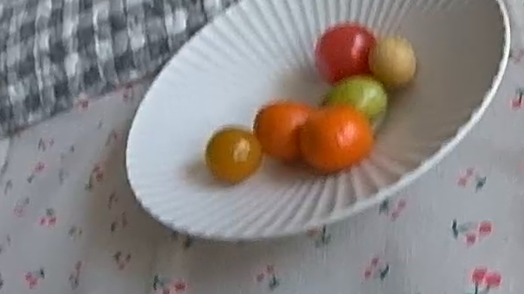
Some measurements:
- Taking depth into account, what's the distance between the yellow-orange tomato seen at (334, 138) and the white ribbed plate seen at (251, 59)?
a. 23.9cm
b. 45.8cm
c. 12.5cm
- c.
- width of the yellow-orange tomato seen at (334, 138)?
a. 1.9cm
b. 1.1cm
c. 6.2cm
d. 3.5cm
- d.
